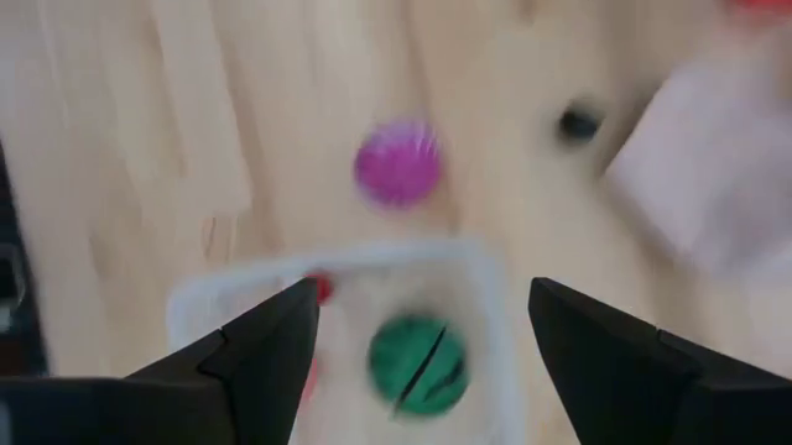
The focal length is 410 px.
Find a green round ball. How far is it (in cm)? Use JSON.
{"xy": [420, 362], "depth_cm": 21.7}
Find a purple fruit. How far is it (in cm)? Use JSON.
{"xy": [396, 163], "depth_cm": 23.1}
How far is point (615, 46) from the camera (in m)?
0.26
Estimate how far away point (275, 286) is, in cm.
28.7
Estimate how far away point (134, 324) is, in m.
0.30
